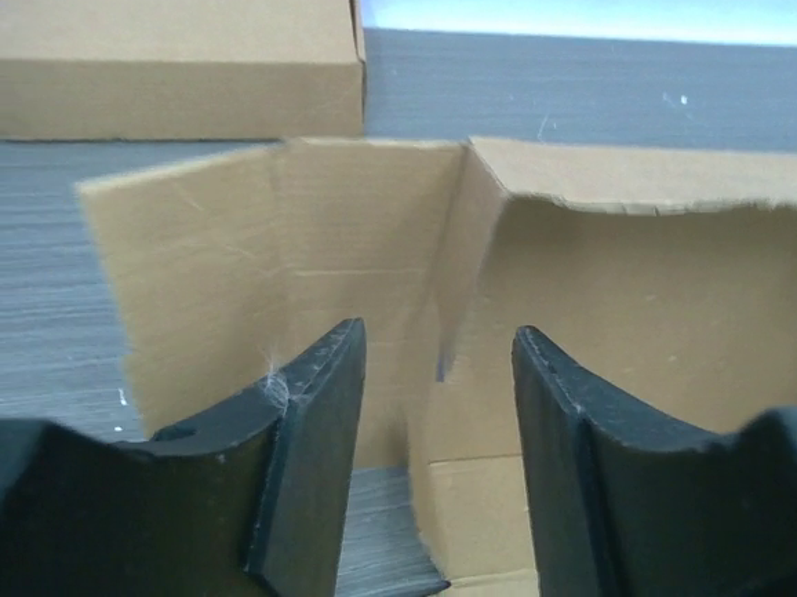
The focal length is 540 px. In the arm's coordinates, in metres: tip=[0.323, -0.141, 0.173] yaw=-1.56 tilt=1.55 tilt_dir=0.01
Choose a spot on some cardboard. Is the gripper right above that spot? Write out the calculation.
Cardboard: pixel (135, 37)
Spot straight below the gripper: (387, 495)
Error right in the image ~ -0.199 m
Error up in the image ~ 0.277 m
Image right, in the arm's axes = (cos(yaw), sin(yaw)) = (cos(-1.56), sin(-1.56)) = (0.011, -1.000)
Image up, in the arm's axes = (-sin(yaw), cos(yaw)) = (1.000, 0.011)
Move = error right * image right + error up * image up = -0.199 * (0.011, -1.000) + 0.277 * (1.000, 0.011) = (0.275, 0.202) m
New position = tip + move = (0.323, -0.141) + (0.275, 0.202) = (0.598, 0.061) m
Length of the move = sqrt(0.275**2 + 0.202**2) = 0.341 m
Lined up (within 0.02 m)? 0.341 >= 0.02, so no
